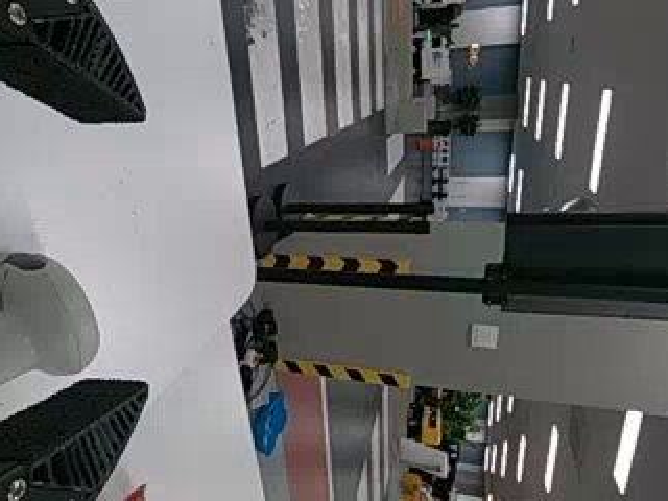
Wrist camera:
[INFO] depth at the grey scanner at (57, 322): 24.3 cm
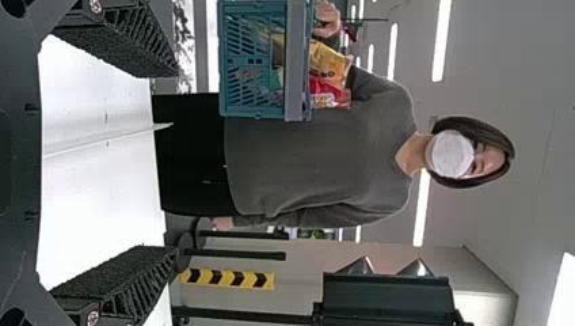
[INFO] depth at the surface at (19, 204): 11.8 cm
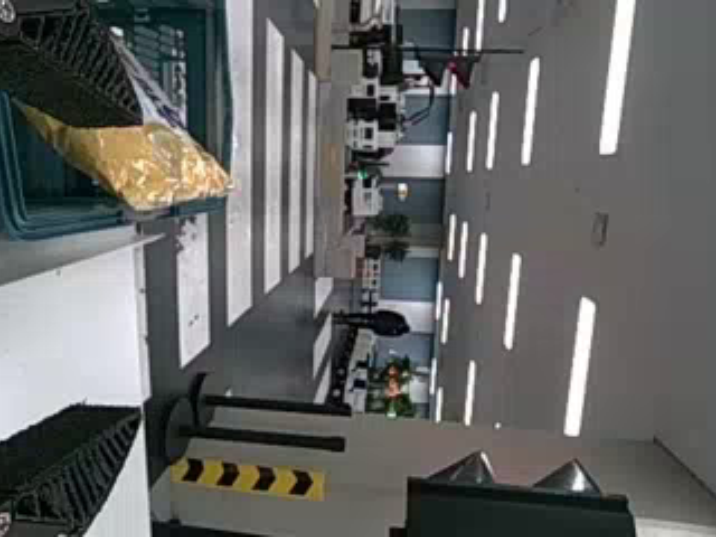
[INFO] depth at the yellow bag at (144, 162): 30.6 cm
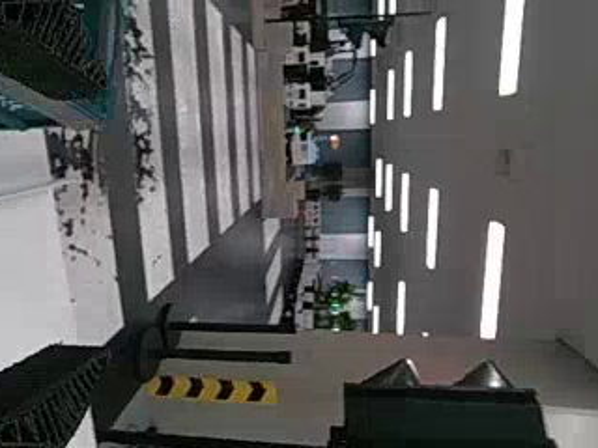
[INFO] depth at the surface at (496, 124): 402.5 cm
